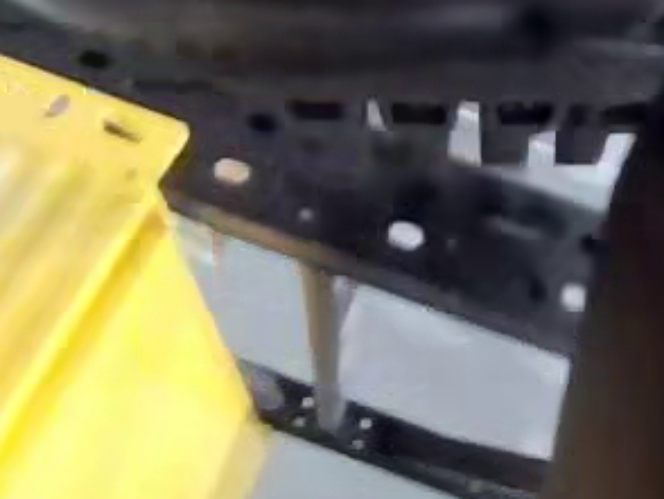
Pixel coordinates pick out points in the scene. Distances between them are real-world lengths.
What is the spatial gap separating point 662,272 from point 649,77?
1.8 cm

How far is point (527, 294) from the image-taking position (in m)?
0.211

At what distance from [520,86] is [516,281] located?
15.7 centimetres

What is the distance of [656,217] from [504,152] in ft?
0.196

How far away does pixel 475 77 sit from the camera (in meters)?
0.062

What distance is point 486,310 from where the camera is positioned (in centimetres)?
20.9

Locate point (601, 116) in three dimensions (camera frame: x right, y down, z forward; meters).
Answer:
(0.032, -0.016, 0.076)

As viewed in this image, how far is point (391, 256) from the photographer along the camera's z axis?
0.215m

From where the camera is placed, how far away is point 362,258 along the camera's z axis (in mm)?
214

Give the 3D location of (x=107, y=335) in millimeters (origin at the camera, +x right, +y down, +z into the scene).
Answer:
(-61, 24, 203)

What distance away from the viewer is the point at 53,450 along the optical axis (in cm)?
20.4

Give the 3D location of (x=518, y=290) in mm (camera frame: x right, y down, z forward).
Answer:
(60, 13, 211)

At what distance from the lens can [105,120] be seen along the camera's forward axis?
209mm

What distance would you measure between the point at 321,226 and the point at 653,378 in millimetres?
171

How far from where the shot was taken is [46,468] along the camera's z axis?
0.670ft

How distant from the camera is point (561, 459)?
64mm
